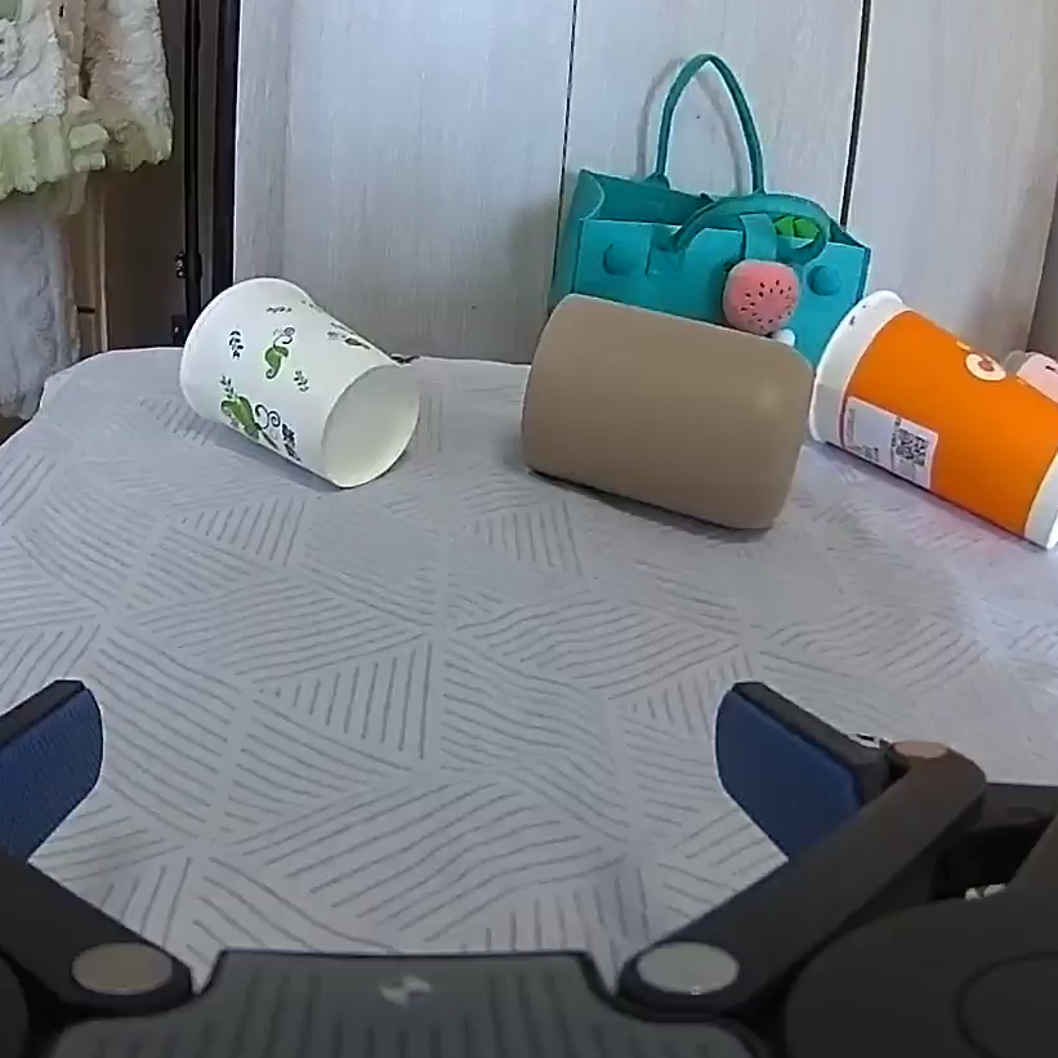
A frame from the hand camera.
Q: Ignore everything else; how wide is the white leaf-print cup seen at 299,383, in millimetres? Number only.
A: 58
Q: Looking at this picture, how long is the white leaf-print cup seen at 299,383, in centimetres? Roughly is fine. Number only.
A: 10
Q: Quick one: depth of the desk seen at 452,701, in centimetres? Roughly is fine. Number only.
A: 26
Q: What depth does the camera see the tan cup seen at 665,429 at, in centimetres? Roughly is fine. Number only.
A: 35
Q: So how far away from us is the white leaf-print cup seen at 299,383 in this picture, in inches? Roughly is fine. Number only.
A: 14
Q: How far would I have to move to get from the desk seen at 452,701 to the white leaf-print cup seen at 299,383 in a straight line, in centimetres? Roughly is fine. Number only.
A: 15
